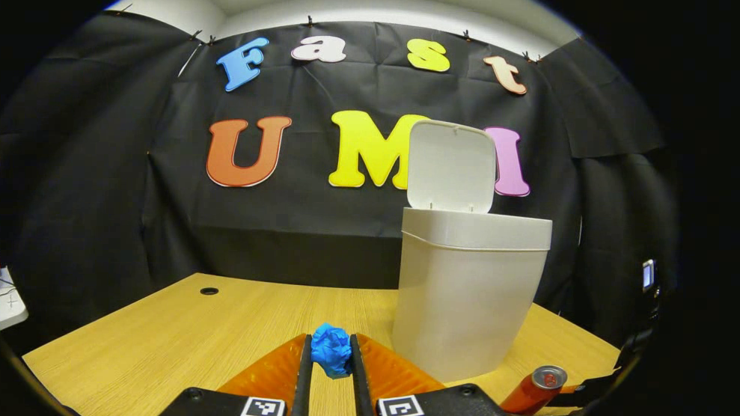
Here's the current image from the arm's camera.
Question: Guess how far the blue crumpled paper seen at 331,357 is from the lens. A rough figure will do.
Answer: The estimated depth of the blue crumpled paper seen at 331,357 from the camera is 0.11 m.

Question: Which object lies further away from the lens, the lid seen at 450,166 or the white bin seen at 467,299?
Answer: Seen from the camera, of the lid seen at 450,166 and the white bin seen at 467,299 the further one is the lid.

Question: which one closer to camera, the spot at pixel 292,117 or the spot at pixel 438,280?
Answer: Between the spot at pixel 292,117 and the spot at pixel 438,280, the one closer to the camera is the spot at pixel 438,280.

Question: Estimate how far from the lens the spot at pixel 310,163 is. A rough figure will do.
Answer: The spot at pixel 310,163 lies at roughly 0.66 m from the camera.

Question: Please identify which of the wooden table seen at 171,337 and the spot at pixel 277,215 is nearest the camera.
Answer: Comparing the wooden table seen at 171,337 and the spot at pixel 277,215, the smaller distance from the camera belongs to the wooden table seen at 171,337.

Question: Who's closer to the camera, the spot at pixel 210,194 or the spot at pixel 438,315?
Answer: Of the spot at pixel 210,194 and the spot at pixel 438,315, the shallower in depth is the spot at pixel 438,315.

Question: Find the distance between the spot at pixel 249,362 and the camera. A rough figure will do.
Answer: The spot at pixel 249,362 sits 0.25 m from the camera.

